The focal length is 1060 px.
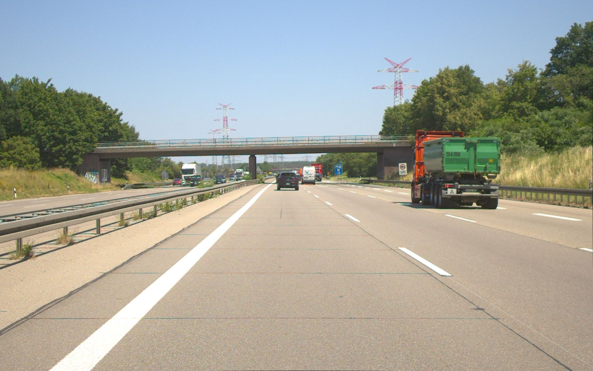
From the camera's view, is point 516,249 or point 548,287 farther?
point 516,249

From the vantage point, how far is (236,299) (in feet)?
41.9

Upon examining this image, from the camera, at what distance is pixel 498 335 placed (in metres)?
10.1

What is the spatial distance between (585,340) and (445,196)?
1533 inches

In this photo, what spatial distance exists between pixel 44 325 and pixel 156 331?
1199 mm

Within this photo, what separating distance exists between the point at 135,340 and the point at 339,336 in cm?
189

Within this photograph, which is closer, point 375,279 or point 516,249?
point 375,279

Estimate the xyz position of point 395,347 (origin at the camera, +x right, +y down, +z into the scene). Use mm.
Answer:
(894, 1452, 9375)

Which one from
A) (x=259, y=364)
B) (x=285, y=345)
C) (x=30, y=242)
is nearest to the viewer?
(x=259, y=364)

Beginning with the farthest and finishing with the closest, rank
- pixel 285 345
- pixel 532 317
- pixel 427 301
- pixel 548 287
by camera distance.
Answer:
pixel 548 287 → pixel 427 301 → pixel 532 317 → pixel 285 345

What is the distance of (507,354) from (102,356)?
11.2ft

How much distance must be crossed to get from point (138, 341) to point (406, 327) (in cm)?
270

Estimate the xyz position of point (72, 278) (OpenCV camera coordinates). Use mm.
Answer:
(-3162, 1361, 15036)

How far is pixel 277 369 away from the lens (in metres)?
8.19

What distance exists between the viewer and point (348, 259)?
18.7 metres

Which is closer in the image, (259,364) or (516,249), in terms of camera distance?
(259,364)

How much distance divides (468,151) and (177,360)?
37.8m

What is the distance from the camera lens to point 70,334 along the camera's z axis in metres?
9.90

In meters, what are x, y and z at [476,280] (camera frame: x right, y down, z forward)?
(2.60, 1.41, 15.11)

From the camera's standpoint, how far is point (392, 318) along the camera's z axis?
1108cm

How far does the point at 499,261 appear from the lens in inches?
727

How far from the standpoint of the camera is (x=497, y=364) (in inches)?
335

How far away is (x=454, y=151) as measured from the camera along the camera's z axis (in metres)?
45.9
